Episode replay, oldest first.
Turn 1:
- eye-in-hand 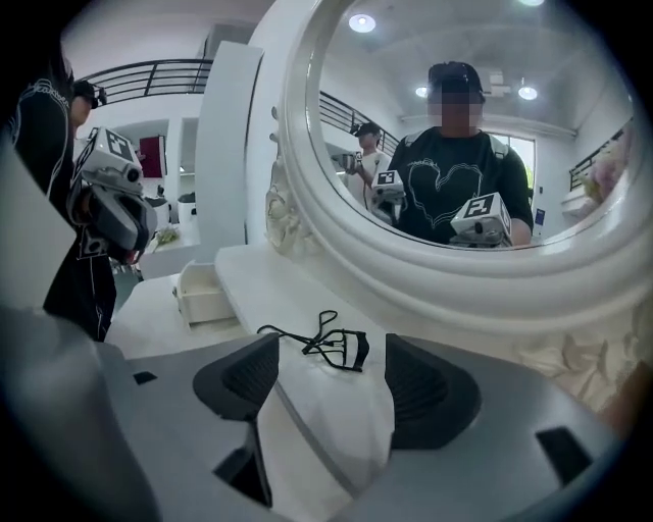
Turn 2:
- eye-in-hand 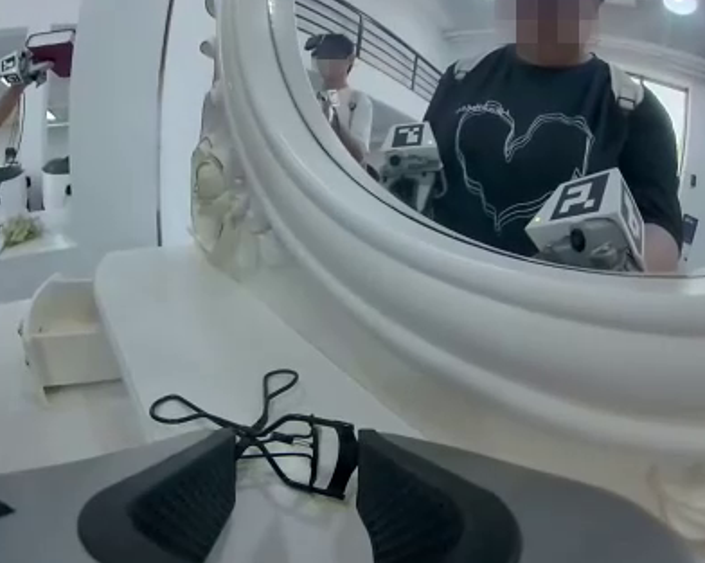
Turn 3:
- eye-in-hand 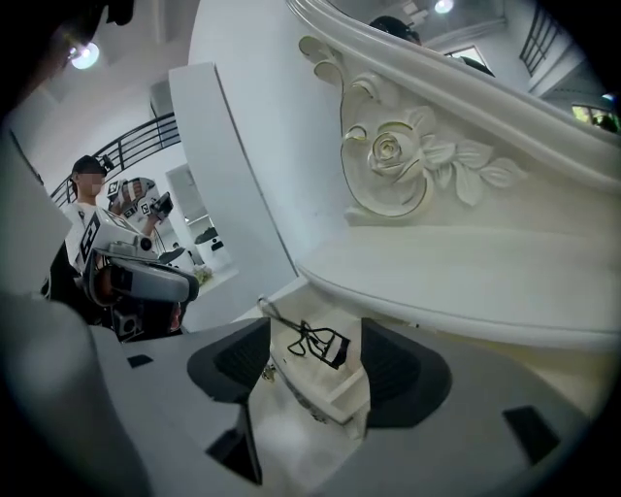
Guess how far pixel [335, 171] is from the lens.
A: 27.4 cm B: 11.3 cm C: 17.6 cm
A
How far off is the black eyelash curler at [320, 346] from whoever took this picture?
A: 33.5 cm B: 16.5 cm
B
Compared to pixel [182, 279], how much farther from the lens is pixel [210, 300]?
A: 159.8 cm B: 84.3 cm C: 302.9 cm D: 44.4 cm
D
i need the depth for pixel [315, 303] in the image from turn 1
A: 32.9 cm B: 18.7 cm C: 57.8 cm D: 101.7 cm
B
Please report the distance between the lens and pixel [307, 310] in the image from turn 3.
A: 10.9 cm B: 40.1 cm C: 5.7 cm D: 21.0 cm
D
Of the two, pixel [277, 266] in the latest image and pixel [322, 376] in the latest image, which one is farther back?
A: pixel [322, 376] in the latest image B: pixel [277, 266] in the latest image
B
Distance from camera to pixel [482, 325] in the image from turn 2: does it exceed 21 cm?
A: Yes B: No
B
